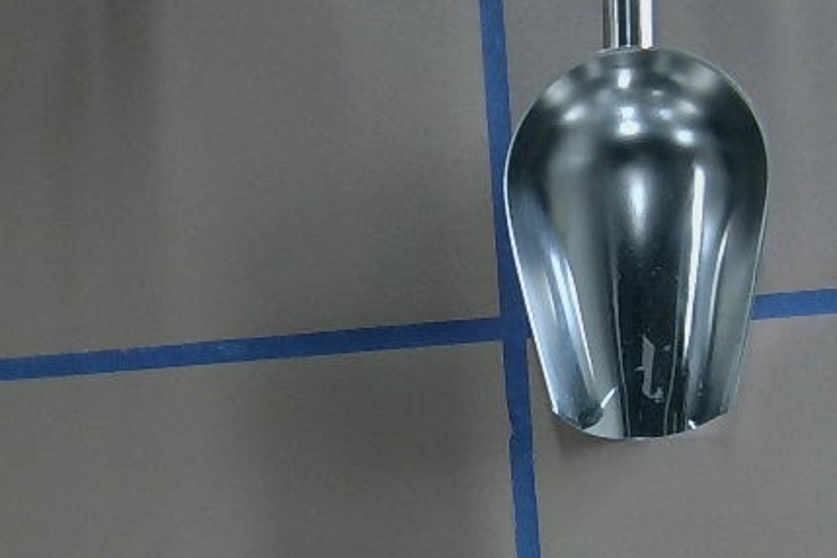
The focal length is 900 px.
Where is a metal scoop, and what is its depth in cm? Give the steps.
Pixel: (637, 172)
Opposite edges: (506, 168), (765, 168)
Span in pixels = 765 - 506 = 259 px
True span ~ 9.5 cm
Depth = focal length * true span / span in pixels = 900 * 9.5 / 259 = 33.0 cm
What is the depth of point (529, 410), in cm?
37.4
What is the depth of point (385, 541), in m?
0.38
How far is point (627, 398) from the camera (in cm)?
35.2
